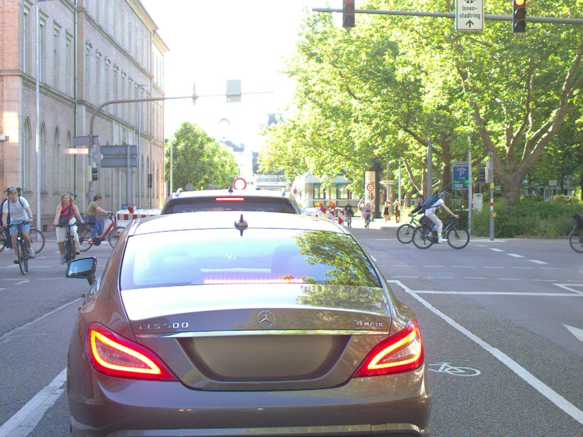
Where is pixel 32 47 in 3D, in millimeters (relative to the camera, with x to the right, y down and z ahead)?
(-9258, -6101, 44656)

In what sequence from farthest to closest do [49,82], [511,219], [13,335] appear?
[511,219], [49,82], [13,335]

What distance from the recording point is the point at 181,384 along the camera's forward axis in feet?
18.8

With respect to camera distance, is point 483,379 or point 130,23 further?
point 130,23

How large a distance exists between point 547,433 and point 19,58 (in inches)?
1510

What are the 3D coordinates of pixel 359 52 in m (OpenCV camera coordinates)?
(3.82, -9.35, 70.64)

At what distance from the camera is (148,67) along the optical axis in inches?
3055

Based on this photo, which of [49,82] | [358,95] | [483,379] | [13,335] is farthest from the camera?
[358,95]

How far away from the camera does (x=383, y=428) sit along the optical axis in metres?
5.70

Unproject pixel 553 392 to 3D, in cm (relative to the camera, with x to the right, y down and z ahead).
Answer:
(211, 139, 1007)

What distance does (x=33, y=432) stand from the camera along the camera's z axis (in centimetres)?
822

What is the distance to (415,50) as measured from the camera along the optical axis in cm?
5666

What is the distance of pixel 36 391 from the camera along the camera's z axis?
398 inches

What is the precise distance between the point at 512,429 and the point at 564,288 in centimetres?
1451

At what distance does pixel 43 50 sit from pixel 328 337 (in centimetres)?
4279

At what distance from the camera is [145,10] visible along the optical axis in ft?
251

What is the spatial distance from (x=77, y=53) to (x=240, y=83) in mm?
9837

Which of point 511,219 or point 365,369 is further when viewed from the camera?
point 511,219

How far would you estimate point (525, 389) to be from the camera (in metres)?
10.1

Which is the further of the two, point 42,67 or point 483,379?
point 42,67

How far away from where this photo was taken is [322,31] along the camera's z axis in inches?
2792

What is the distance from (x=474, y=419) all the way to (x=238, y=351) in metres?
3.43

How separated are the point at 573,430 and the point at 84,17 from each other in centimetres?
4973
